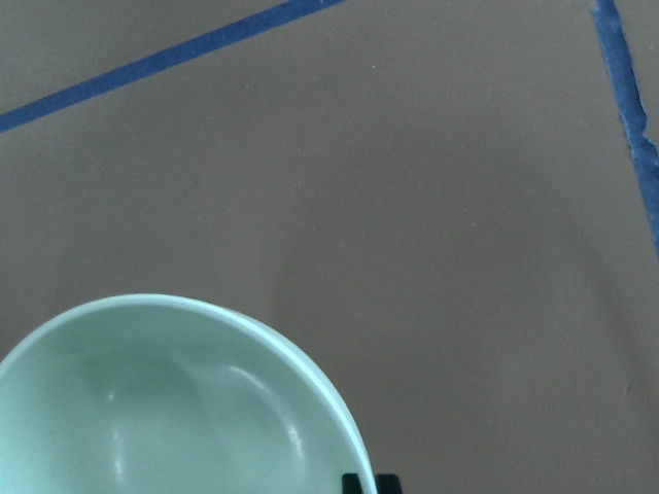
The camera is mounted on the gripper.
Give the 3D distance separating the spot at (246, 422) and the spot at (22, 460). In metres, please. 0.084 metres.
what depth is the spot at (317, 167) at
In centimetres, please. 23.0 centimetres.
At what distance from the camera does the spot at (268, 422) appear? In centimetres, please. 19.6 centimetres.
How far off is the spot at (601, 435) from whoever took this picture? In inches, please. 8.0 inches.
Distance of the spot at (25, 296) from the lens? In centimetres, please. 27.3 centimetres.
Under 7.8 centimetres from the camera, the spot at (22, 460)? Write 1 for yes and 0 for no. 0
